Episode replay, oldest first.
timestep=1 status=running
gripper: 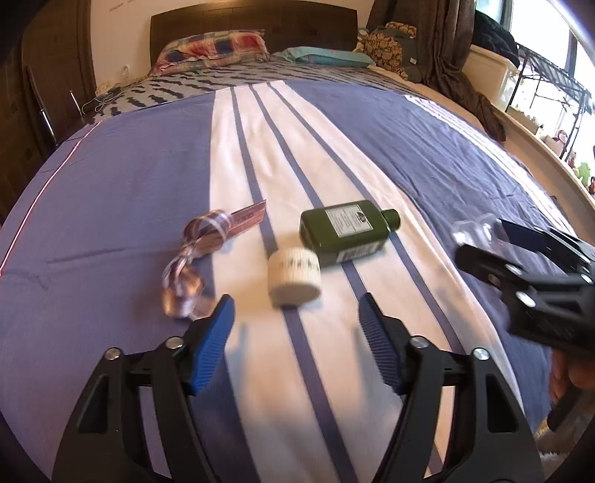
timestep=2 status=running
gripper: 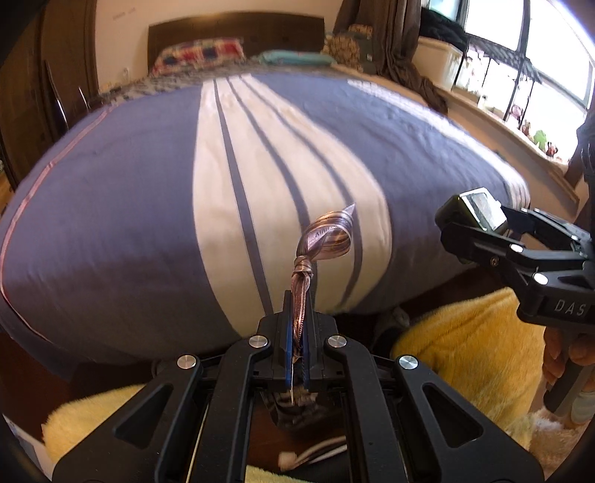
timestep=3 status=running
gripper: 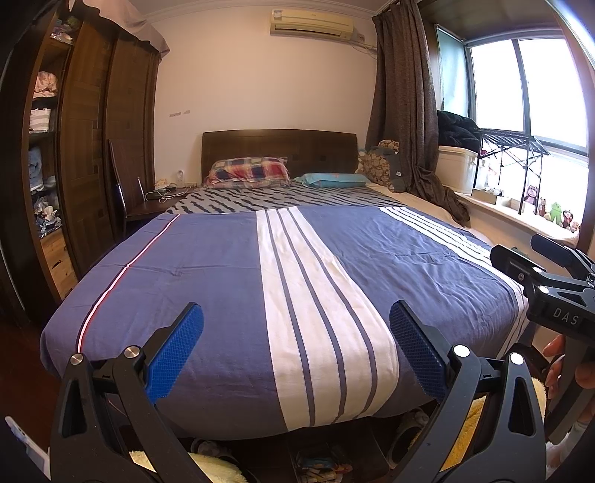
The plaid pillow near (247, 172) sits 165.3 centimeters from the camera.
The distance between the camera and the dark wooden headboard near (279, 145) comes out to 194.9 centimeters.
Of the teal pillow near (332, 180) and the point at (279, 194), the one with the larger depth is the teal pillow near (332, 180).
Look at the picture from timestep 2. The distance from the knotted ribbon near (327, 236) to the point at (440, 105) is 136.0 centimeters.
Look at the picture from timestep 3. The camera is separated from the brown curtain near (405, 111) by 146.1 centimeters.
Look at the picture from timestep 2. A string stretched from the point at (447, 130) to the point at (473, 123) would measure 57.9 centimeters.
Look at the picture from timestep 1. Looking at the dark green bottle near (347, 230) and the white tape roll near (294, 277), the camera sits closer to the white tape roll.
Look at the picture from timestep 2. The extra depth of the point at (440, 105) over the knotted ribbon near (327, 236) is 81.8 centimeters.
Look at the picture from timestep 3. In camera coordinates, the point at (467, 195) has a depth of 118.9 centimeters.
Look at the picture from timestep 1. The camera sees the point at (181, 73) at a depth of 84.0 centimeters.
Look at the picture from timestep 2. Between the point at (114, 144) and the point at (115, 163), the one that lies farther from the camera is the point at (114, 144).
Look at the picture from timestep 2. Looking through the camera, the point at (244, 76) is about 73.9 centimeters away.
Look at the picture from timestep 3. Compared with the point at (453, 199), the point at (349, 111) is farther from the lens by 79.5 centimeters.
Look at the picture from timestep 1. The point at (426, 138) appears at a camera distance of 37.1 centimeters.
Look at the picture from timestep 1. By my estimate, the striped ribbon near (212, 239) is 15.8 centimeters from the camera.
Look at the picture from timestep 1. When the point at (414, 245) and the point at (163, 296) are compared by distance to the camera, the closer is the point at (163, 296).
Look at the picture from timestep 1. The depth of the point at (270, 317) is 14.1 centimeters.
